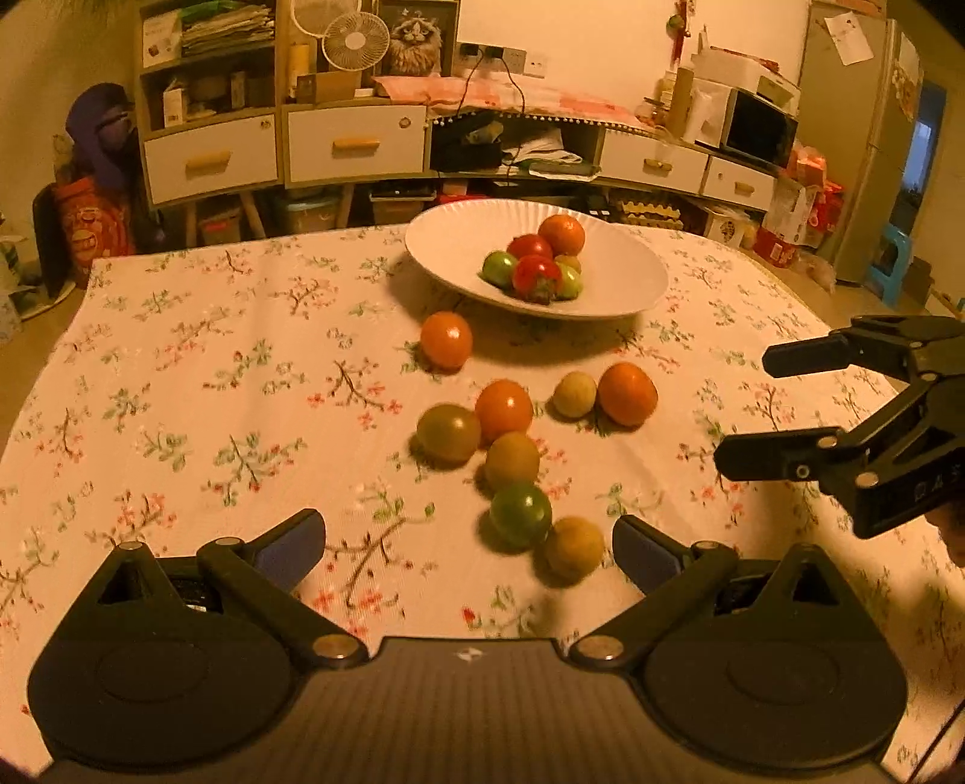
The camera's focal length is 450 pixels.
Teleop here, how wide is the orange fruit at (628, 395) so I can set the jaws in centimeters? 3.5 centimetres
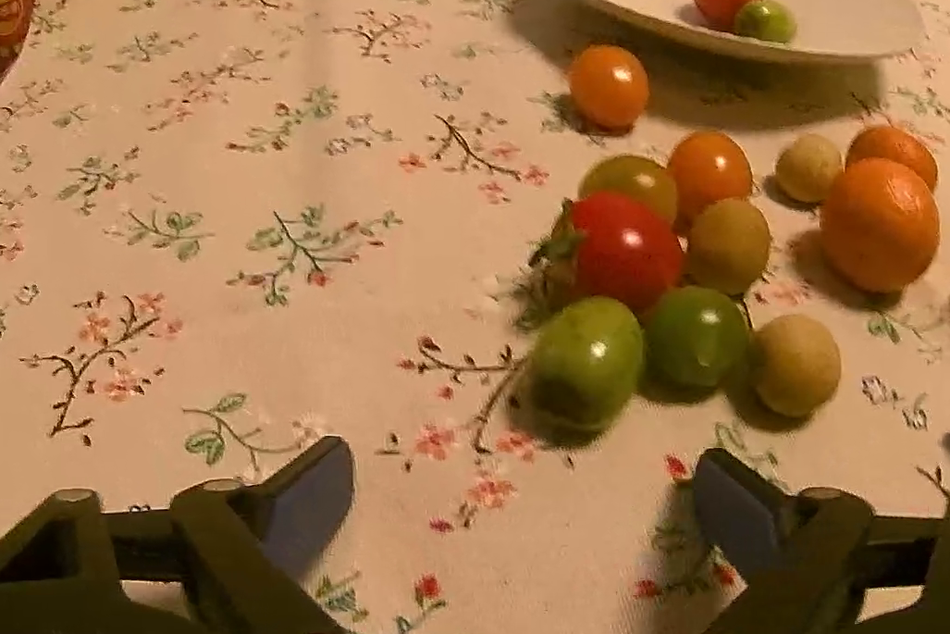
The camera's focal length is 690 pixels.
Teleop here, how wide is the green tomato at (695, 328) so I can set the jaws in centimeters? 2.6 centimetres
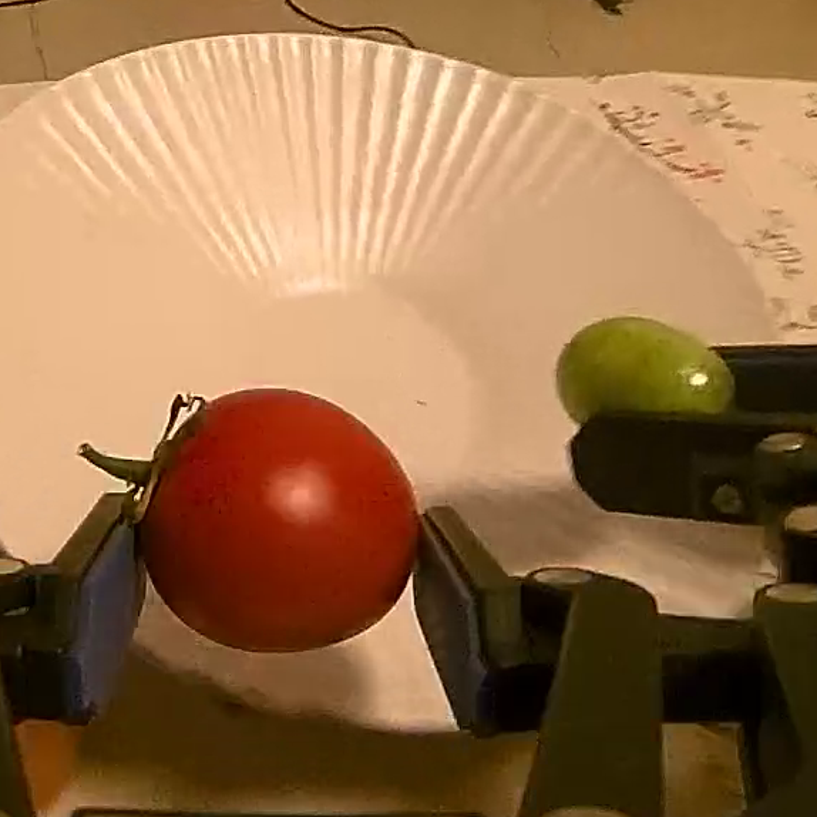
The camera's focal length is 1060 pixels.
Teleop here, how wide is the red tomato so I can set the jaws in centimeters? 3.6 centimetres
